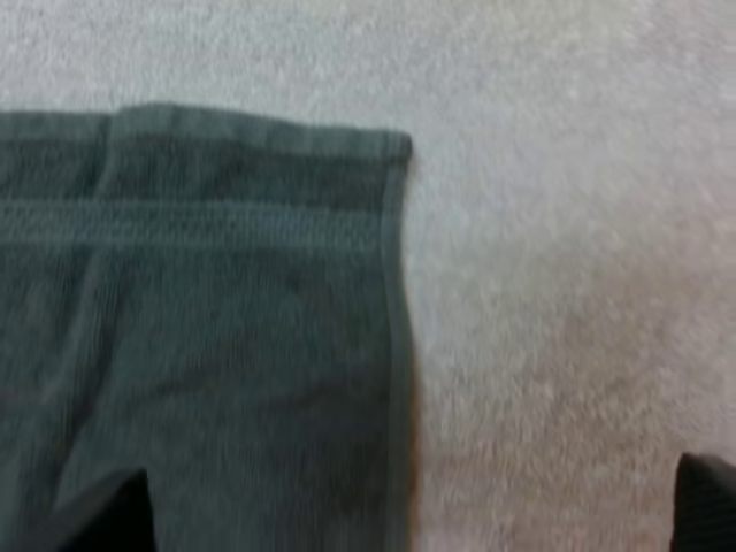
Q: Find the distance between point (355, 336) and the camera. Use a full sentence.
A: The distance from the camera to point (355, 336) is 301 millimeters.
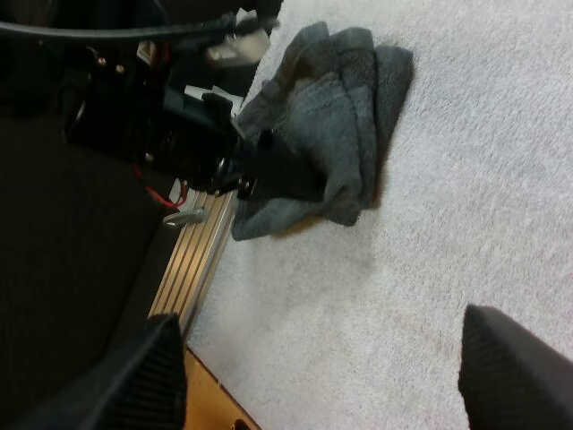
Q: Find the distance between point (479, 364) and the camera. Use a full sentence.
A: The distance from the camera to point (479, 364) is 106 millimeters.
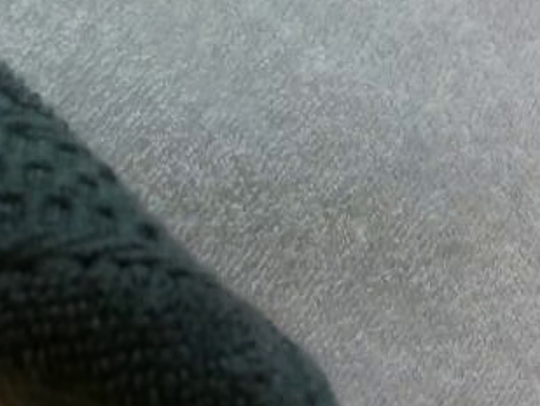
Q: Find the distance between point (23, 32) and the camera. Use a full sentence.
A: The distance from the camera to point (23, 32) is 285 millimeters.
